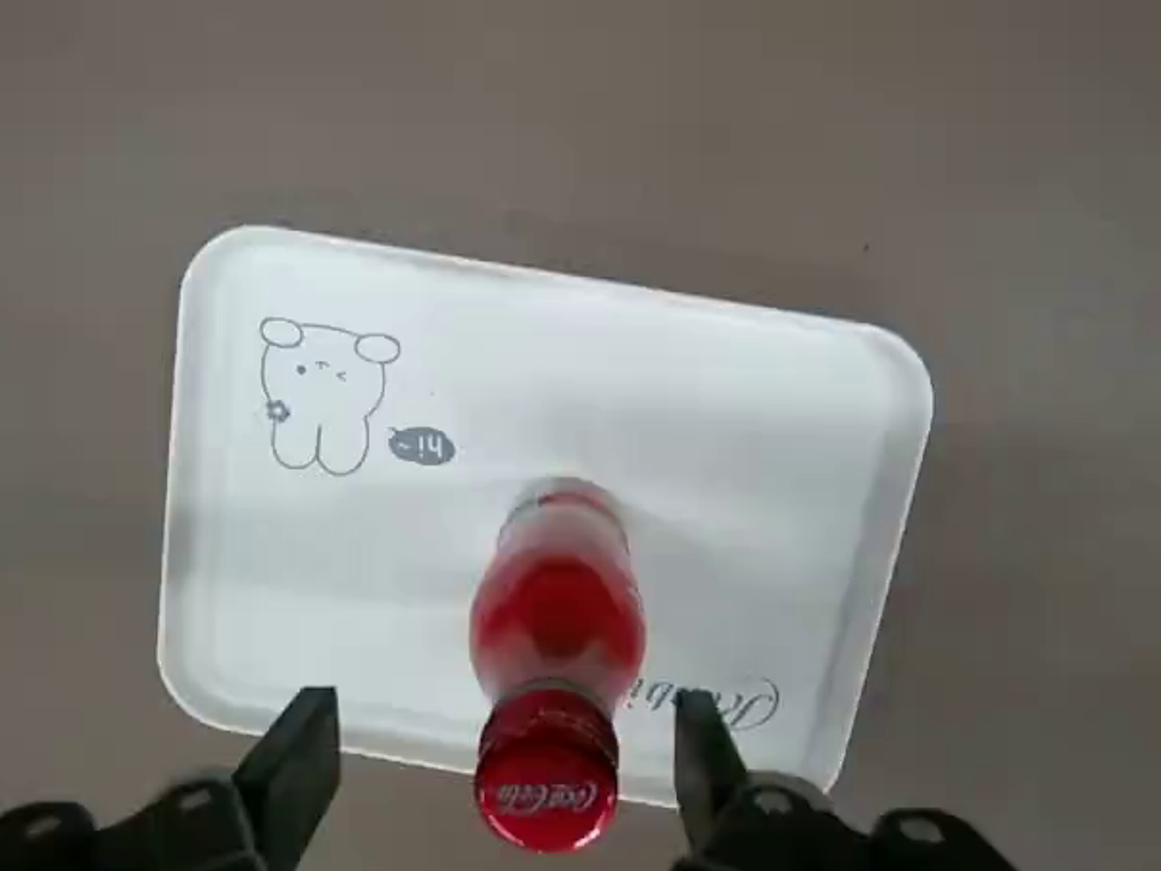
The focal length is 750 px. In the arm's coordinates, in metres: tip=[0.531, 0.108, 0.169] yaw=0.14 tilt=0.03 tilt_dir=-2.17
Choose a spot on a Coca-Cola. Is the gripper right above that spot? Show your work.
Coca-Cola: at (556, 616)
Going straight down, the gripper lands at: (509, 713)
Gap right in the image ≈ 0.008 m
Gap up in the image ≈ 0.009 m
Image right, in the arm's axes = (cos(yaw), sin(yaw)) = (cos(0.14), sin(0.14)) = (0.990, 0.140)
Image up, in the arm's axes = (-sin(yaw), cos(yaw)) = (-0.140, 0.990)
Move = gap right × image right + gap up × image up = 0.008 × (0.990, 0.140) + 0.009 × (-0.140, 0.990) = (0.007, 0.010) m
New position = tip + move = (0.531, 0.108) + (0.007, 0.010) = (0.538, 0.118) m
Distance to move = √(0.007² + 0.010²) = 0.012 m
Lined up (within 0.02 m)? 0.012 < 0.02, so yes
